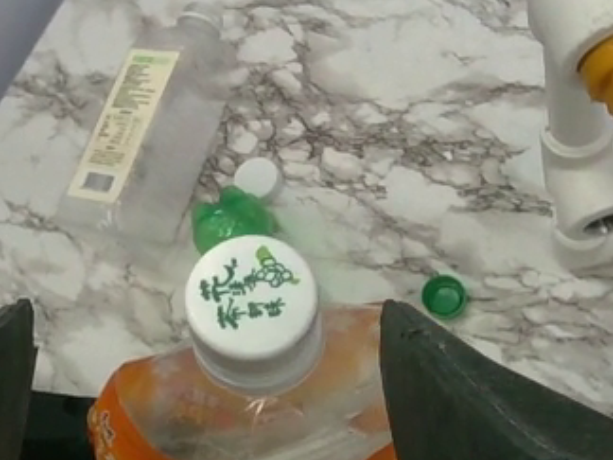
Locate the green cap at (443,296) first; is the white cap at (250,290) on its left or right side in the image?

left

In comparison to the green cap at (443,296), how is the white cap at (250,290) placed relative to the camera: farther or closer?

closer

